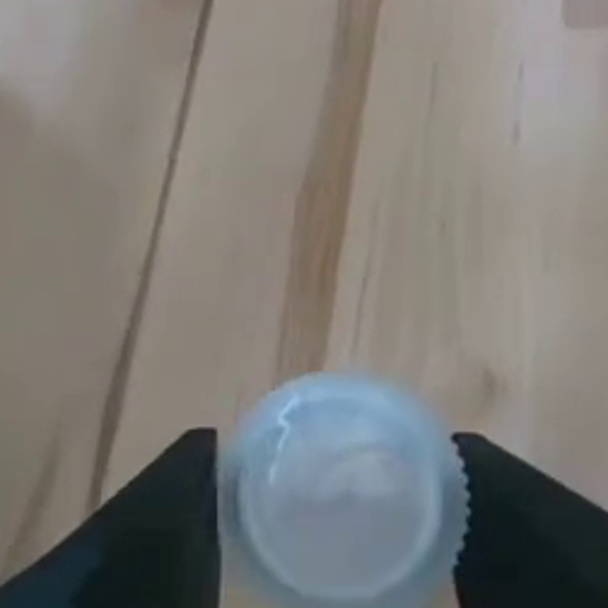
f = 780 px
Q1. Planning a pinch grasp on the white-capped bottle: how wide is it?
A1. roughly 31mm

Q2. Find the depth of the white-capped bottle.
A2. roughly 95mm

